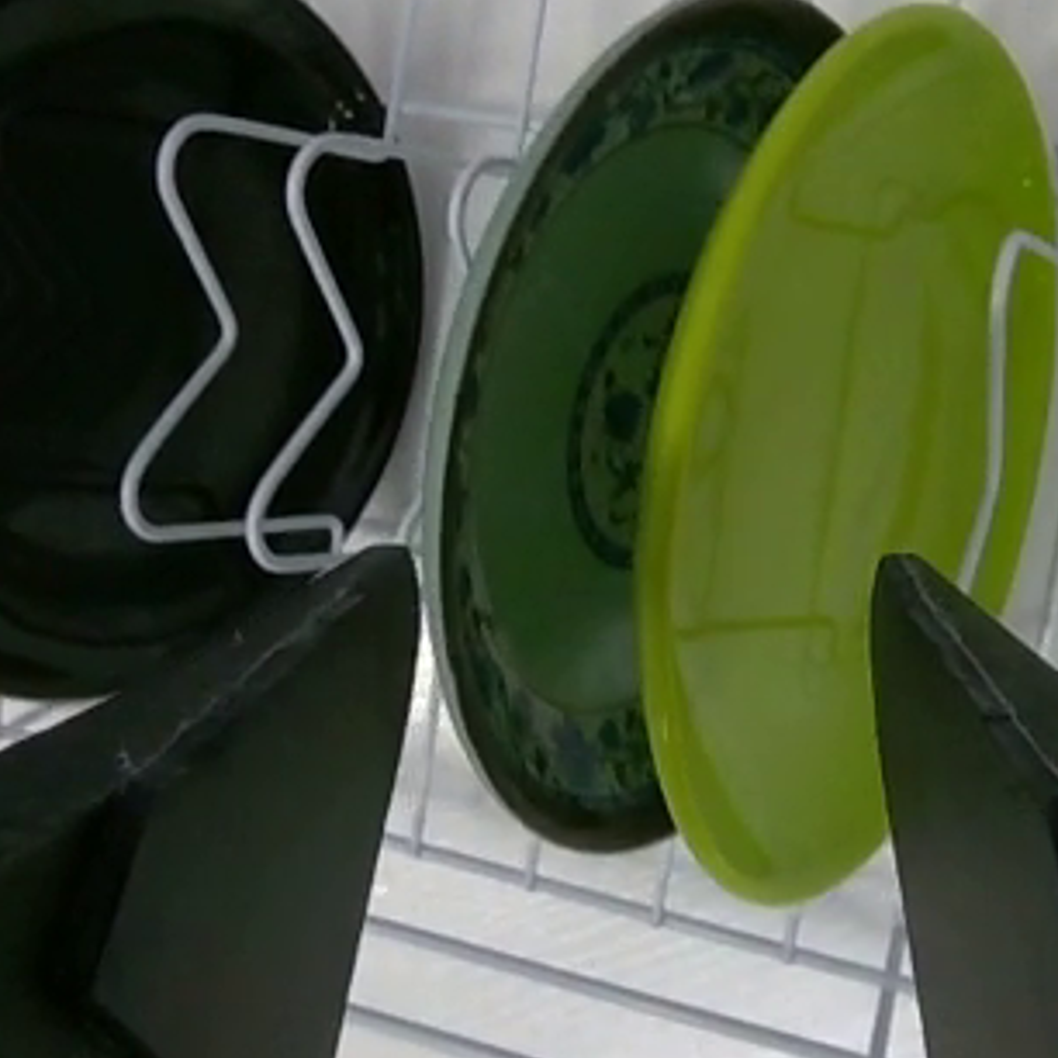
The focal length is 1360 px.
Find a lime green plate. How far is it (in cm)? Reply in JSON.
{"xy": [873, 316], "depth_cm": 21.2}
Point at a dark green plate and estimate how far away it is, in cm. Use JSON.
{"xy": [603, 223], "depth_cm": 19.7}
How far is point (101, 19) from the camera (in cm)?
24.0
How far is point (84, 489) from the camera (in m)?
0.255
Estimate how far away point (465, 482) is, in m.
0.185
